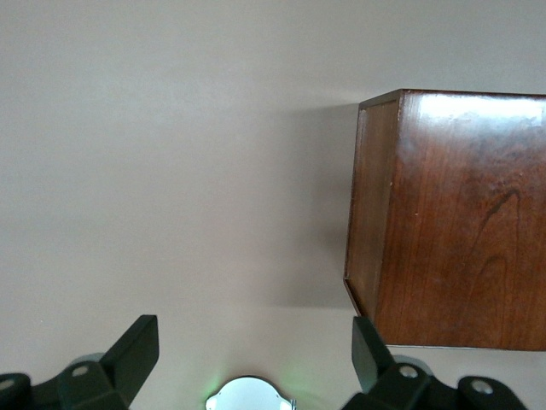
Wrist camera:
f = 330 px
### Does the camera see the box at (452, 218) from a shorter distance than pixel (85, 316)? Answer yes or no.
yes

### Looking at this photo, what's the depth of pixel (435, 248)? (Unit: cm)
43.3 cm

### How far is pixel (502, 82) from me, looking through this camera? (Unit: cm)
58.6 cm

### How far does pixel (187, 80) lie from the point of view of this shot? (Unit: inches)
23.2 in

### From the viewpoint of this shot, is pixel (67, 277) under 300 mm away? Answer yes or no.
no

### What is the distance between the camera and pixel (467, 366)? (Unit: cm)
71.2 cm

